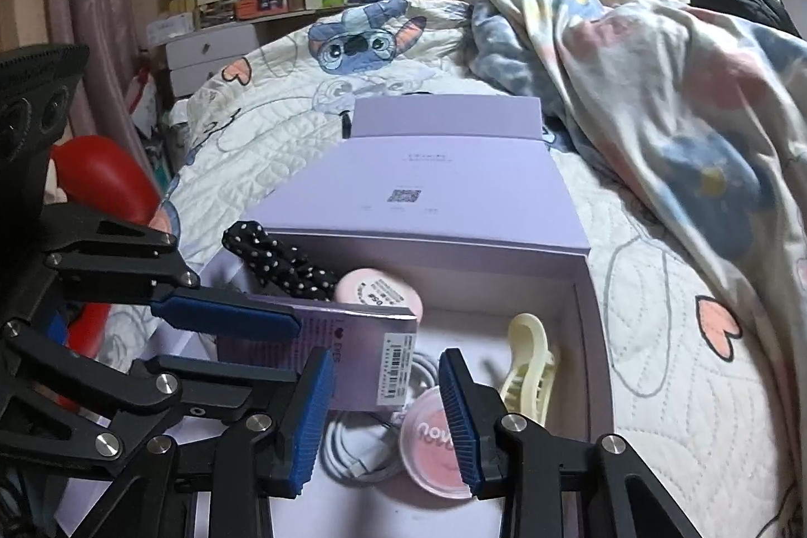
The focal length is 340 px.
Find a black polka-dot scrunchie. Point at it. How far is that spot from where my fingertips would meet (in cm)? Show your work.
Where the fingertips would meet: pixel (388, 361), depth ≈ 12.9 cm
Black polka-dot scrunchie: pixel (279, 264), depth ≈ 18.9 cm
Forward = object depth − fingertip depth = 18.9 − 12.9 = 6.0 cm
Right of the fingertips ≈ -6.2 cm
Down from the fingertips ≈ -3.8 cm
Total distance = √(forward² + right² + down²) = √(6.0² + (-6.2)² + (-3.8)²) = 9.4 cm
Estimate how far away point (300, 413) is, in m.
0.083
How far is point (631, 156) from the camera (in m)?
0.268
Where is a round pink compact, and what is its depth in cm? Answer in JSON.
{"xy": [424, 440], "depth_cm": 13.6}
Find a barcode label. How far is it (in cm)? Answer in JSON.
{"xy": [397, 344], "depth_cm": 14.9}
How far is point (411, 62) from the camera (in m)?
0.590
